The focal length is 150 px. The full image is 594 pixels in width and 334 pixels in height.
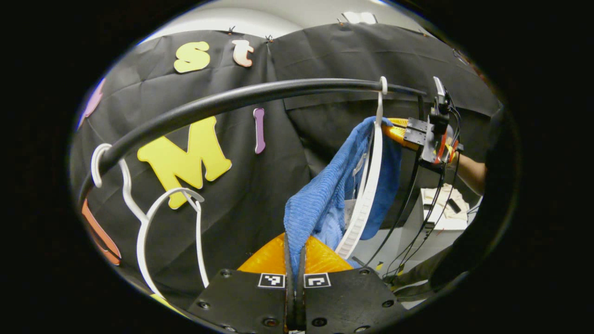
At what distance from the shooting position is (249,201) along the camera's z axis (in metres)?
0.72

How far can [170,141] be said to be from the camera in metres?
0.36

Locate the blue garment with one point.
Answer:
[319, 204]

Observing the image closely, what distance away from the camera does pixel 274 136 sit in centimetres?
86.0

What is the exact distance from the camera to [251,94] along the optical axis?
8.3 centimetres

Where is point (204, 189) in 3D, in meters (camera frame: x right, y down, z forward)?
(-0.357, 0.092, 0.497)

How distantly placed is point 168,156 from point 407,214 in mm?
1397

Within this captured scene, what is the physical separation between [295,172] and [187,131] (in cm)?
78.7

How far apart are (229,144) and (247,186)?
0.25 m

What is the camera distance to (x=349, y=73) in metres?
0.61

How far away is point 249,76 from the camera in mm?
629

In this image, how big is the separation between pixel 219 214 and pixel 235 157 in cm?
30.1

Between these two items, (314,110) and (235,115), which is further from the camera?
(314,110)

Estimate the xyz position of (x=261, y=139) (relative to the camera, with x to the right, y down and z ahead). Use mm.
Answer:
(-186, -177, 762)

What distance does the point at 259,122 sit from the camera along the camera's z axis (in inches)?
28.87

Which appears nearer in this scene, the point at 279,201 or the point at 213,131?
the point at 213,131

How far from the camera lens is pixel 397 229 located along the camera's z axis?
2.880 feet
